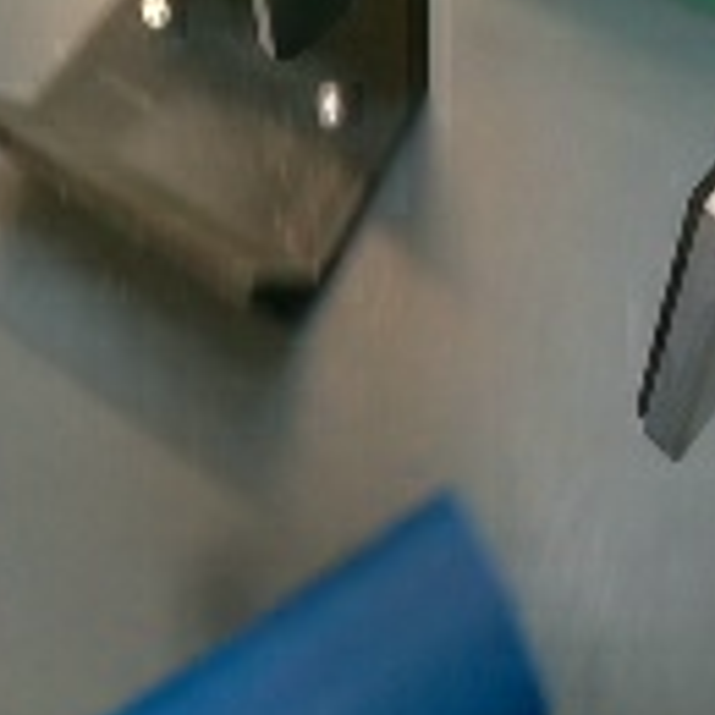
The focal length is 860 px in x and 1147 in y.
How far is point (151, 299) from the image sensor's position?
282 mm

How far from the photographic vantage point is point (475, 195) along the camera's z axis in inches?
11.40

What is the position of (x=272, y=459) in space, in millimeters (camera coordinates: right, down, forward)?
(-24, 22, 256)

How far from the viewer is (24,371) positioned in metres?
0.275

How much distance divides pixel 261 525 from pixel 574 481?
0.297 ft

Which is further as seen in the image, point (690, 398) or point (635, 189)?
point (635, 189)

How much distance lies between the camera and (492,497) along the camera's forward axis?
24.5cm

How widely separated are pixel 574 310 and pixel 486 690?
0.110 meters

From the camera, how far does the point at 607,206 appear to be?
284 millimetres

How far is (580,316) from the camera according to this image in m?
0.267

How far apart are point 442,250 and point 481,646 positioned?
0.116 m

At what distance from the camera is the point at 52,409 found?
0.268m

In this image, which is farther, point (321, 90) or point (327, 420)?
point (321, 90)

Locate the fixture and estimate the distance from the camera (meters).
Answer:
[211,85], 0.309 meters

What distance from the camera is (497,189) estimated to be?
0.952ft

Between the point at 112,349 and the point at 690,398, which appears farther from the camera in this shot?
the point at 112,349

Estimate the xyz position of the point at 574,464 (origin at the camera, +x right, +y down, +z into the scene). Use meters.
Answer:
(0.064, 0.024, 0.247)

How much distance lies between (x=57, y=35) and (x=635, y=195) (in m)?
0.220
